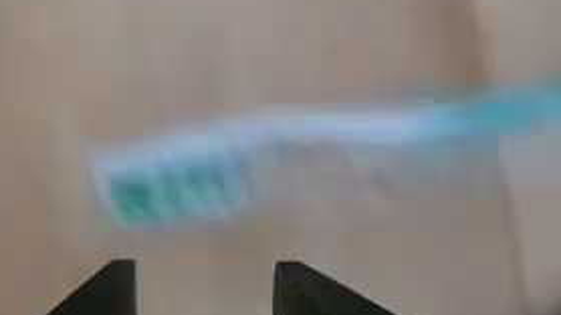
In the real scene, the toothbrush located at (446,126) and the spot at pixel (503,93) are separated by 1.7 centimetres, point to point.
The depth of the toothbrush located at (446,126) is 17.0 centimetres.
The spot at pixel (422,73) lies at roughly 17.1 centimetres from the camera.
Along the camera's viewing axis, the spot at pixel (487,9) is 17.4 centimetres out.
Looking through the camera, the spot at pixel (182,21) is about 15.9 centimetres away.
The picture puts the spot at pixel (400,271) at a depth of 17.1 centimetres.
From where the picture was taken, the spot at pixel (503,93) is about 17.5 centimetres away.
